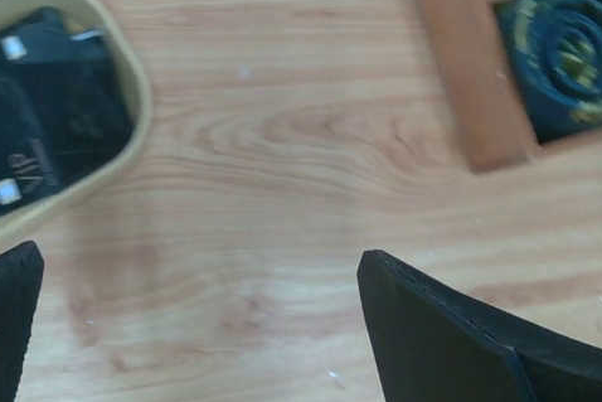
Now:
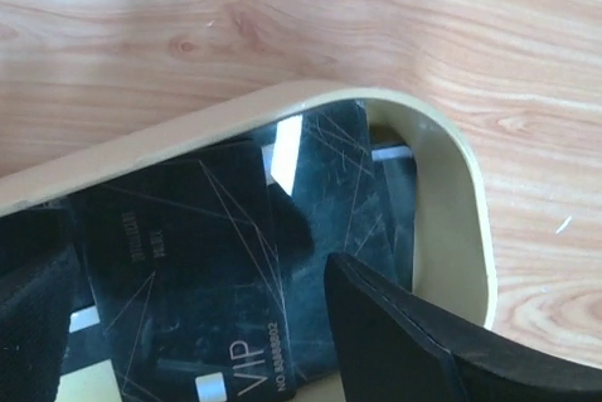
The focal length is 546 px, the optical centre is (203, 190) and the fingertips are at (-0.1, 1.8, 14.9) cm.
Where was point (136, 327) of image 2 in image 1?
out of view
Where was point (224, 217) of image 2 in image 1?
out of view
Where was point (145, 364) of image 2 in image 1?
out of view
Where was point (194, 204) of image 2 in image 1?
out of view
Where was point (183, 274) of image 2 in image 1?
out of view
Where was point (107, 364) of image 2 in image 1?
out of view
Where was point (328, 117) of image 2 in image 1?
[39, 18]
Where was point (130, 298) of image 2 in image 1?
out of view
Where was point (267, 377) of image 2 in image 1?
[42, 177]
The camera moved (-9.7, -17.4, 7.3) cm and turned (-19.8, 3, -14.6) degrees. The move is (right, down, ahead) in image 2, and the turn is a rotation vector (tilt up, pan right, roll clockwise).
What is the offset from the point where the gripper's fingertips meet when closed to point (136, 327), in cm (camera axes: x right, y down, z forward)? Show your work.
Match in image 1: out of view, so can't triangulate
Depth by eye ≈ 15.8 cm
Right of the camera = (x - centre x) × depth / focal length = (136 - 203) × 15.8 / 546 = -1.9 cm
Down from the camera = (y - centre y) × depth / focal length = (327 - 190) × 15.8 / 546 = 4.0 cm
From the fingertips = (right, down, depth) - fingertips = (-1.9, 4.0, 15.8) - (-0.1, 1.8, 14.9) = (-1.8, 2.2, 0.9) cm
Between the fingers? no
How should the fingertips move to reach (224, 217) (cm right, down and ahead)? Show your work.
Match in image 1: out of view, so can't triangulate
Depth by eye ≈ 15.2 cm
Right of the camera = (x - centre x) × depth / focal length = (224 - 203) × 15.2 / 546 = 0.6 cm
Down from the camera = (y - centre y) × depth / focal length = (217 - 190) × 15.2 / 546 = 0.8 cm
From the fingertips = (right, down, depth) - fingertips = (0.6, 0.8, 15.2) - (-0.1, 1.8, 14.9) = (0.7, -1.0, 0.3) cm
Between the fingers? maybe
